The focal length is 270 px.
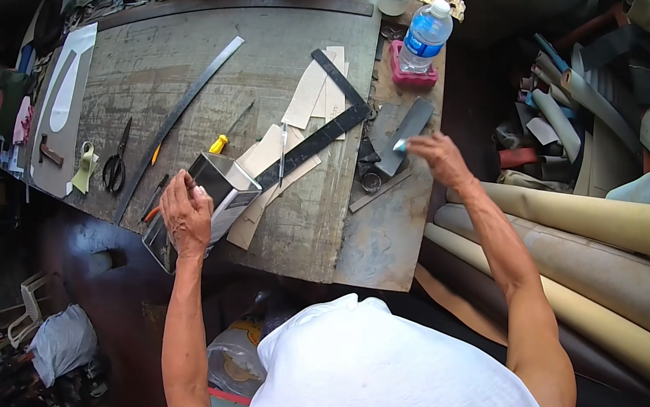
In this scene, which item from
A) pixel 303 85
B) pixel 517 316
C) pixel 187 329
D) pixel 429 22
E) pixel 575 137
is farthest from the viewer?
pixel 575 137

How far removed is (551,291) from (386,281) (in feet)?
1.48

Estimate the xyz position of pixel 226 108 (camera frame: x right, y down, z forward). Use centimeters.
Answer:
(-23.5, -22.2, 57.3)

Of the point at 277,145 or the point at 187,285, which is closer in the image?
the point at 187,285

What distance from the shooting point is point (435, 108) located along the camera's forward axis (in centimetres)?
56.9

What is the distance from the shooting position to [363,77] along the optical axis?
55.7 cm

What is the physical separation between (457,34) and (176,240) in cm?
219.3

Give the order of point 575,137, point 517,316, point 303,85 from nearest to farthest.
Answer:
1. point 517,316
2. point 303,85
3. point 575,137

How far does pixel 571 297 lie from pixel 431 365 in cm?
51.5

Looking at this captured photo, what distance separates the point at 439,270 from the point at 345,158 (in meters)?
0.78

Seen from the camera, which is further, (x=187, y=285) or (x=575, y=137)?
(x=575, y=137)

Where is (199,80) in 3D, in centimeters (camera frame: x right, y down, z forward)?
(-32.0, -30.6, 56.6)

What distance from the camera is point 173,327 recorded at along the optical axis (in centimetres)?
32.1

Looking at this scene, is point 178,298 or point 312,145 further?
point 312,145

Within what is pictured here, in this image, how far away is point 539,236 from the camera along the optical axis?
1.957 feet

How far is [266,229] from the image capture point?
58.2 cm

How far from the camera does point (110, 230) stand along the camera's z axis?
138.1 cm

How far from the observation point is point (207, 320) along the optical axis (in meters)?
1.46

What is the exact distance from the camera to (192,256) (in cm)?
38.9

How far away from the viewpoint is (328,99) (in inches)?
22.15

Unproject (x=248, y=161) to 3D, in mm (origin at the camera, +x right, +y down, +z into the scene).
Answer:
(-173, -94, 576)

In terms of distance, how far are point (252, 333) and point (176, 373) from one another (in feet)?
2.19

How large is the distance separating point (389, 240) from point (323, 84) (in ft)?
1.28
